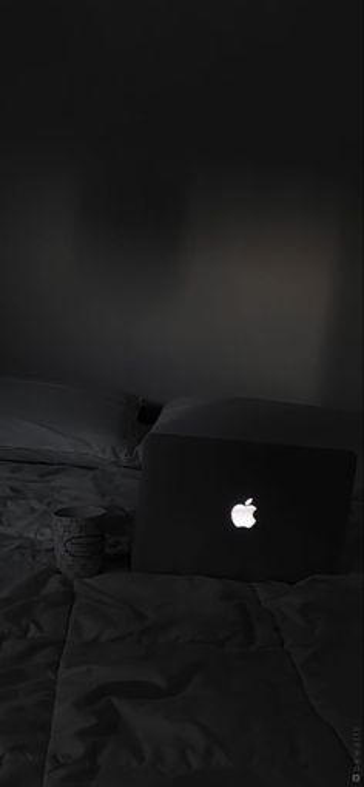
[INFO] the laptop at (x=241, y=508) camera distance: 5.3 ft
[INFO] line length the ceramic mug at (x=79, y=540) to the laptop at (x=241, y=508): 0.8 ft
[INFO] depth at the ceramic mug at (x=79, y=540): 5.3 ft
[INFO] camera range to point (x=56, y=642): 4.8 ft
[INFO] camera-to-point (x=136, y=272) distance: 4.7 ft
[INFO] distance camera to point (x=304, y=570): 5.3 ft
[INFO] dist point (x=56, y=642) to point (x=128, y=314): 1.5 ft
[INFO] point (x=128, y=314) camera distance: 4.8 ft
